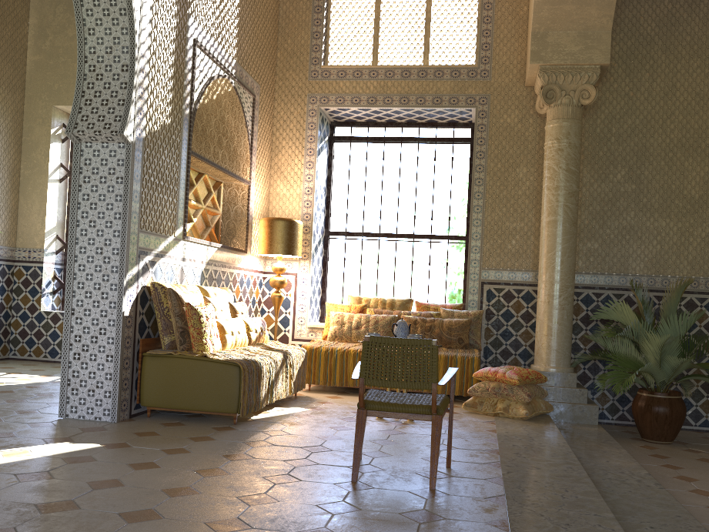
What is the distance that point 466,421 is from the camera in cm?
872

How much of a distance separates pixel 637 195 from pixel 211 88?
7094 mm

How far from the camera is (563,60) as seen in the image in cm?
1069

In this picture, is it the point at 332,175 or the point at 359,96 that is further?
the point at 332,175

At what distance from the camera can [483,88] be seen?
39.4 ft

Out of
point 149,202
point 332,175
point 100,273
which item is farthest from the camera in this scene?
point 332,175

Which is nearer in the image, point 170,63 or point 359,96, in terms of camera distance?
point 170,63

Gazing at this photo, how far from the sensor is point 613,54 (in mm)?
11643

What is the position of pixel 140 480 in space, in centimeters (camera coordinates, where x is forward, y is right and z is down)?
(530, -167, 167)

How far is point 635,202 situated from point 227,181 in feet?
22.2

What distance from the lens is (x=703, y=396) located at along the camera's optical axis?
11.0m

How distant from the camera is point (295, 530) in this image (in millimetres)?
4309

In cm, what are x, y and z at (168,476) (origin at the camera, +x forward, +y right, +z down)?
(545, -150, 169)

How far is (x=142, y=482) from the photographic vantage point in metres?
5.24

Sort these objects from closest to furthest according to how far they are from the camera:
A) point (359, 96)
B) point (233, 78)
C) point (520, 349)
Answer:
point (233, 78) → point (520, 349) → point (359, 96)

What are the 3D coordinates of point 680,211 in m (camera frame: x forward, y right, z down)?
(11.28, 5.42, -0.91)

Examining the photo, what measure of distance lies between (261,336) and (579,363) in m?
5.07

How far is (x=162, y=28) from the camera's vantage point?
27.4 feet

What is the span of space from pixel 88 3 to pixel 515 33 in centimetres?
724

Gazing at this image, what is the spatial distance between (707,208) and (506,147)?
3.47 meters

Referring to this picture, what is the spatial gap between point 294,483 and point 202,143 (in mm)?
5664

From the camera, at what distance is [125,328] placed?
303 inches

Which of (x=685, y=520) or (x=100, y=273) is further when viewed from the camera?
(x=100, y=273)
